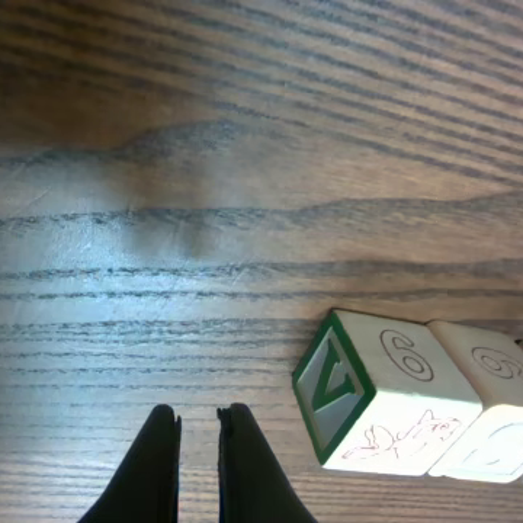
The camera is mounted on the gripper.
Is the wooden block @ column 390, row 406 more than 5.9cm wide, edge to edge? Return a boolean.
Answer: false
Please estimate how far the reddish-brown drawing @ column 429, row 430 lies from the wooden block @ column 390, row 406.
Answer: 1.5cm
Give the depth of the wooden block @ column 390, row 406 relative to the camera.
Answer: 10.5cm
